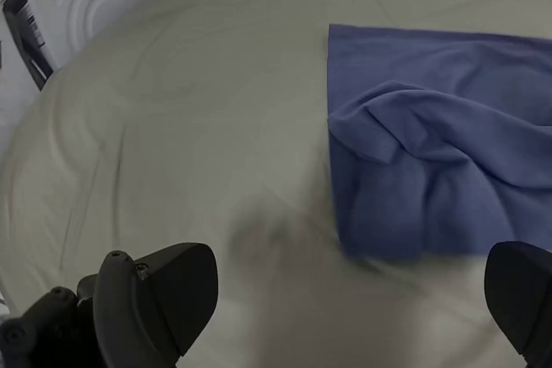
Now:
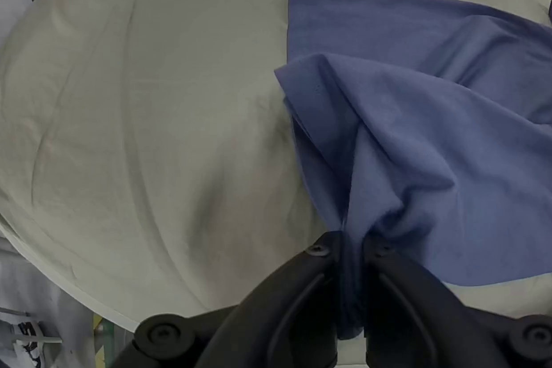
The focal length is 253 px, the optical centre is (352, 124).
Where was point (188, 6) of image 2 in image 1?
[163, 160]
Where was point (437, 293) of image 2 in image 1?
on the gripper
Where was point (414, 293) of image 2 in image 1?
on the gripper
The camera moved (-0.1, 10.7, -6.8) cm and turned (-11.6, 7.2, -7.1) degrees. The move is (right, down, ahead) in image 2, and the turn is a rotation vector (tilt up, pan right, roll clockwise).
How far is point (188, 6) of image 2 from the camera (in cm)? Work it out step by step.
In image 1: (163, 160)
Lens distortion: too large to triangulate
Estimated depth ≈ 22.2 cm
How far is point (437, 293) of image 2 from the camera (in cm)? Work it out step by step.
In image 1: it moves with the camera, so can't triangulate
Estimated depth ≈ 5.8 cm
